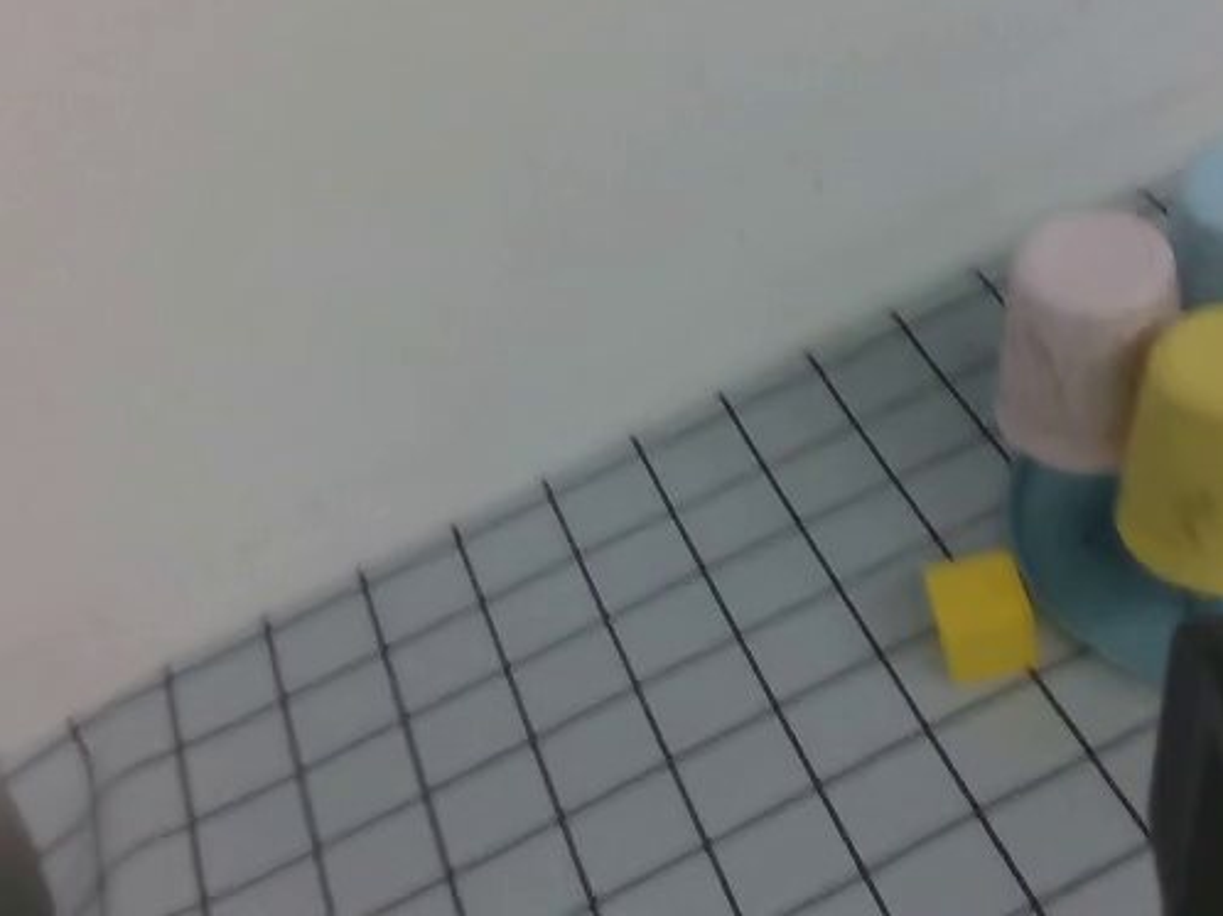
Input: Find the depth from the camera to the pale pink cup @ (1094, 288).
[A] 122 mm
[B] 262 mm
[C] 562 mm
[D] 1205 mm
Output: C
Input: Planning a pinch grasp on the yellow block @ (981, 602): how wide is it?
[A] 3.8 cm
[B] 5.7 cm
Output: A
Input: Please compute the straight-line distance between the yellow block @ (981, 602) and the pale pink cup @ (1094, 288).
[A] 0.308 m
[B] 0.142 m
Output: B
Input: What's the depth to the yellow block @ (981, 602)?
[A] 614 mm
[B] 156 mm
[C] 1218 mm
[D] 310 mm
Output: A
